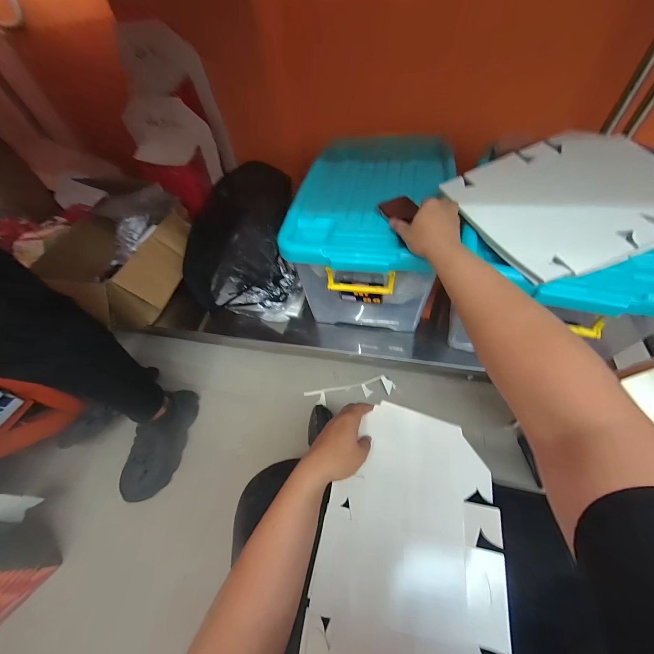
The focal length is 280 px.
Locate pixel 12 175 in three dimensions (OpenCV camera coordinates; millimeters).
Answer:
(-977, -470, 861)

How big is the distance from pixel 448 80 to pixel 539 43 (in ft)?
0.707

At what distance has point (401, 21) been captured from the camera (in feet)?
2.498

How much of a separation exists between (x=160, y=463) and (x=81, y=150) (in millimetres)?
1435

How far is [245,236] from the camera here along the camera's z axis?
764 mm

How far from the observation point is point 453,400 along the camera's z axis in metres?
0.674

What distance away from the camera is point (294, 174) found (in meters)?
1.024

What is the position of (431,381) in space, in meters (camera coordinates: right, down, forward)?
(0.268, 0.139, 0.714)

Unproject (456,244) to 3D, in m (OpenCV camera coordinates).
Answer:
(0.185, -0.117, 0.394)

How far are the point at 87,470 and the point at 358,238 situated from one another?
836 mm

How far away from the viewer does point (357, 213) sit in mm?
603

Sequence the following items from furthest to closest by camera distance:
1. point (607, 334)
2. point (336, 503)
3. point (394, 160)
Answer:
point (394, 160)
point (607, 334)
point (336, 503)

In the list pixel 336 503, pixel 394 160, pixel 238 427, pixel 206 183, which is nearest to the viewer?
pixel 336 503

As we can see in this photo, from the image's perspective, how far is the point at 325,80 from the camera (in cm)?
86.3

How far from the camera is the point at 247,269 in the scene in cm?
80.1

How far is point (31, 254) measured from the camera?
829mm

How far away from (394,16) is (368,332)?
86.5cm

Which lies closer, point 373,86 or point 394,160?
point 394,160

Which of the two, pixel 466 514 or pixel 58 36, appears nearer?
pixel 466 514

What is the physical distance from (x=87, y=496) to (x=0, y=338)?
418 millimetres

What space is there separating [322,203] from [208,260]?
396 mm

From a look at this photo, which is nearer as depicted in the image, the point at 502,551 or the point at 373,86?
the point at 502,551

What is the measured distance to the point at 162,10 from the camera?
2.489ft
